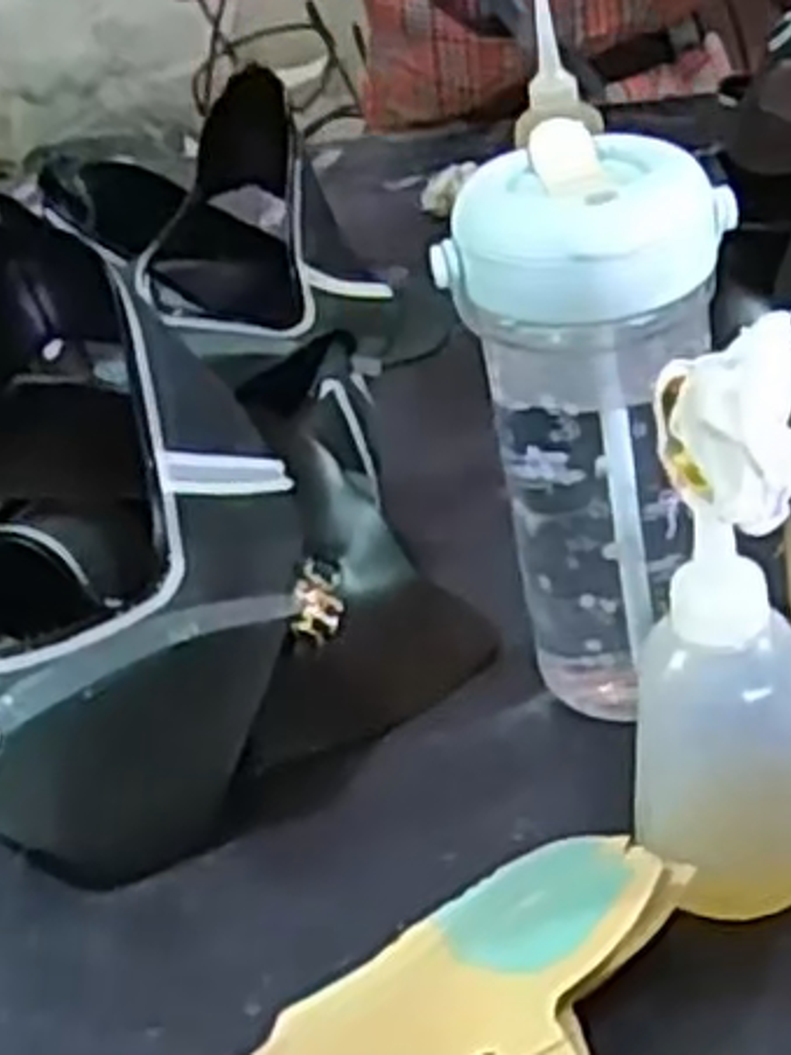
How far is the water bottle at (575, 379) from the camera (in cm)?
52.8
